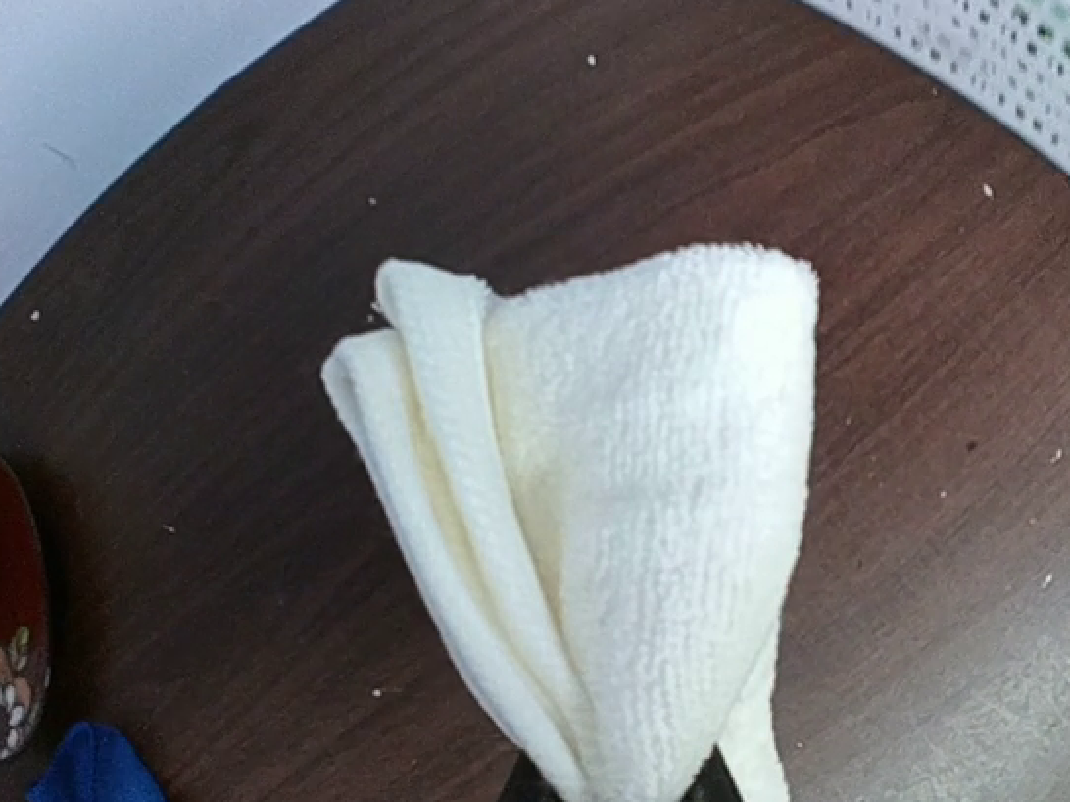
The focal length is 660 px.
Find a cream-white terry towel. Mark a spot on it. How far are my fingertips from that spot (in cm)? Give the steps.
Where the fingertips would meet: at (621, 754), depth ≈ 9.3 cm
Cream-white terry towel: at (586, 446), depth ≈ 8.0 cm
Forward = object depth - fingertip depth = 8.0 - 9.3 = -1.3 cm
Right of the fingertips ≈ -0.4 cm
Down from the fingertips ≈ -4.9 cm
Straight-line distance = √(forward² + right² + down²) = √((-1.3)² + (-0.4)² + (-4.9)²) = 5.1 cm
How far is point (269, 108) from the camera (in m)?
0.265
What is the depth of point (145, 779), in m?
0.194
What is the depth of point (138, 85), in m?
0.238
